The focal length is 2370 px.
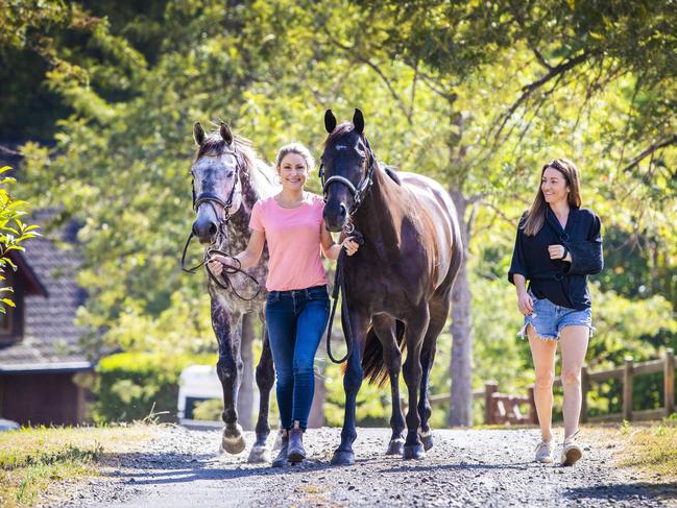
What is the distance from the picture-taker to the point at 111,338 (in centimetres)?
4581

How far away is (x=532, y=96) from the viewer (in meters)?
23.9

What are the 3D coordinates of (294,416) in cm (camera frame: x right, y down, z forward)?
(-29, 107, 1563)

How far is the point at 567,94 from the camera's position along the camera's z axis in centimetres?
2764

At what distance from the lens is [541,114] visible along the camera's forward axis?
94.9ft

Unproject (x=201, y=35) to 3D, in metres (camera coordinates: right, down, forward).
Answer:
(-2.50, -3.99, 43.37)

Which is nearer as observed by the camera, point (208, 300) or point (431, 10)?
point (431, 10)

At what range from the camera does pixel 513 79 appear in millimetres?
25672

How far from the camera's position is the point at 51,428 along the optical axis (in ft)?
76.0

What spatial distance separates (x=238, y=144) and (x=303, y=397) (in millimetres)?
3056

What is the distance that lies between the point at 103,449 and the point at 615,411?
3599 cm

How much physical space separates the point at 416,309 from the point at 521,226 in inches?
41.2

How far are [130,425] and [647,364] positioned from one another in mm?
11646

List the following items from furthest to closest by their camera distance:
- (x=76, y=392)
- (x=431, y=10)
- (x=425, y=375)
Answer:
(x=76, y=392)
(x=431, y=10)
(x=425, y=375)

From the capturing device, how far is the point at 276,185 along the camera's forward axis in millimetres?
19187

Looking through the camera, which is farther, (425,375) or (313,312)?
(425,375)

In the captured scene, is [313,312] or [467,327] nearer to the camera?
[313,312]

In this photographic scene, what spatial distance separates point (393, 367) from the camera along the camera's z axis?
1792 cm

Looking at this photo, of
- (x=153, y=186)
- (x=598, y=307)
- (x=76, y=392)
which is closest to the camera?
(x=153, y=186)

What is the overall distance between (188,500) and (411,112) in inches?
801

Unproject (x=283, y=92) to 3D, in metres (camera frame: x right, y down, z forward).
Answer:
(-0.90, -2.62, 38.41)

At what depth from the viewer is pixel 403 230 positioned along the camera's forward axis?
16.9 m

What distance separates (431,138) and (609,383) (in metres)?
25.2
